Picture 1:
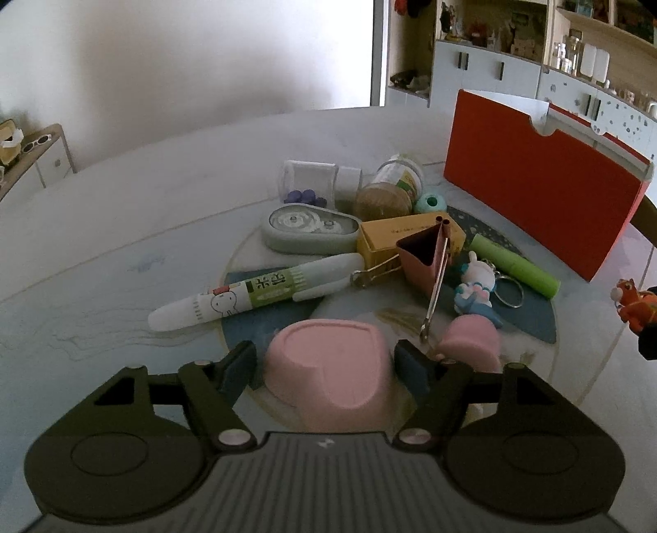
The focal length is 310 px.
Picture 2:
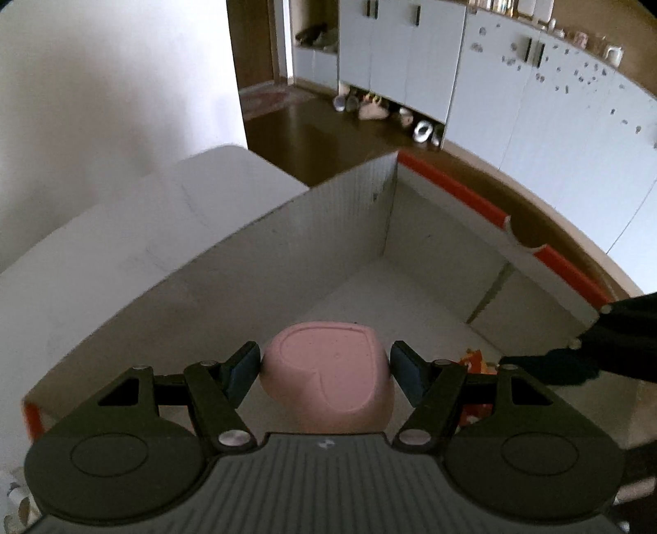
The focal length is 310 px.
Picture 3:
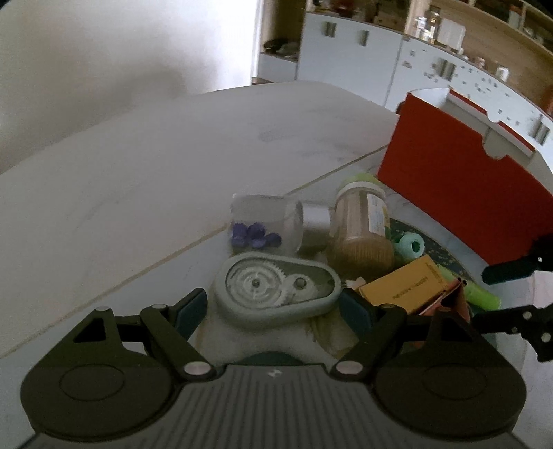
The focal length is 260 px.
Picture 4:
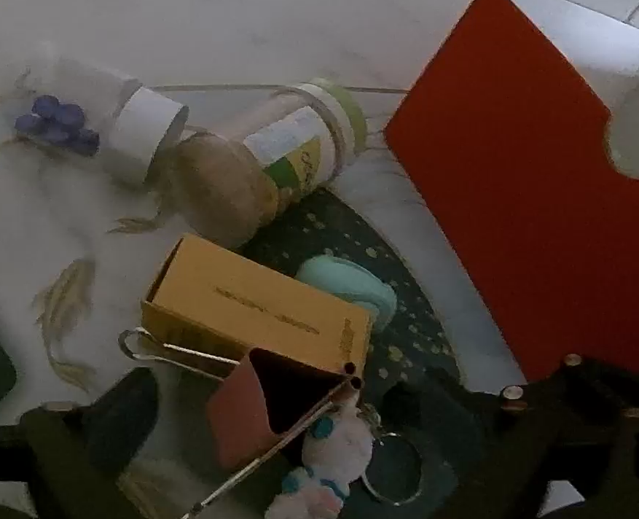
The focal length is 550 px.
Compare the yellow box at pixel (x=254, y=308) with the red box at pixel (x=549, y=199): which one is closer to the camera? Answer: The yellow box
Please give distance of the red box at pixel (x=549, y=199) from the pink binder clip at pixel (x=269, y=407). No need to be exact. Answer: 6 in
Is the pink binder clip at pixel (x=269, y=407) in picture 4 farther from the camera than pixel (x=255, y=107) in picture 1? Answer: No
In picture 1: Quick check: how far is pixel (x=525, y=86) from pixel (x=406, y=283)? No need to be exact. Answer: 82 in
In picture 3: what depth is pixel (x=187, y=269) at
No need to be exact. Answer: 7 in
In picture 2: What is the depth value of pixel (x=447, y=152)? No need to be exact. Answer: 66 in
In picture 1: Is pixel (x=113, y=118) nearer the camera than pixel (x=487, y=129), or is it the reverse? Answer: Pixel (x=487, y=129)
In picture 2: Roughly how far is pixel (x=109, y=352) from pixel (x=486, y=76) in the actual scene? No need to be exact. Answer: 68 in
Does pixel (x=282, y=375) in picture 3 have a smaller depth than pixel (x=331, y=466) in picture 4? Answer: Yes
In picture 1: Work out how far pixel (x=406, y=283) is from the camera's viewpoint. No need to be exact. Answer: 7 in
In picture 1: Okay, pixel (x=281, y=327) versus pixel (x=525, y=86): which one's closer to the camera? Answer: Pixel (x=281, y=327)
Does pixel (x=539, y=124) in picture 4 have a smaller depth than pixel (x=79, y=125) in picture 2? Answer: Yes
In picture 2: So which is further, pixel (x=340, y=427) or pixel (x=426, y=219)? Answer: Pixel (x=426, y=219)
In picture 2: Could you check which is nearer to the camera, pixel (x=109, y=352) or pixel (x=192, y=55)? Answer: Pixel (x=109, y=352)
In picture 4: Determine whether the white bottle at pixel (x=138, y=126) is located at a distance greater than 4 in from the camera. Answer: Yes
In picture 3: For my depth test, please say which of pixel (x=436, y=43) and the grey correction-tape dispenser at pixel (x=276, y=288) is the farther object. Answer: Pixel (x=436, y=43)
